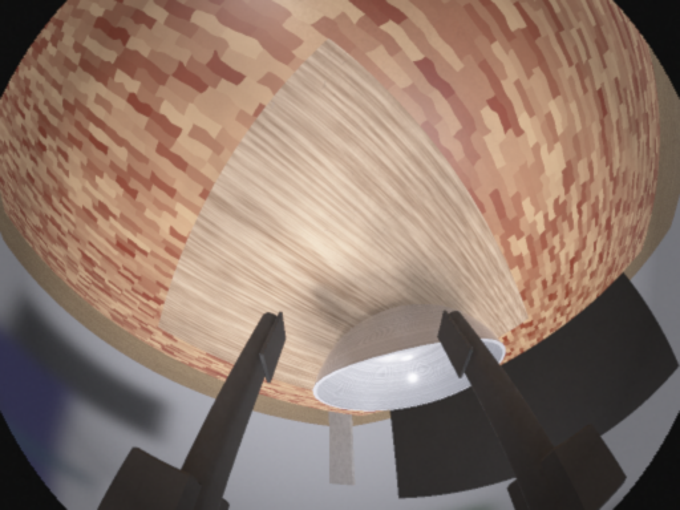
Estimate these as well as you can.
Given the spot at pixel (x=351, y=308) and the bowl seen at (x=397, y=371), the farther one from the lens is the bowl seen at (x=397, y=371).
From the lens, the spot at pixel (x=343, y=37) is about 8.1 cm away.
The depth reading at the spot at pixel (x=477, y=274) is 19.0 cm.
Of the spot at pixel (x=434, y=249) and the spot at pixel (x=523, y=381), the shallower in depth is the spot at pixel (x=434, y=249).
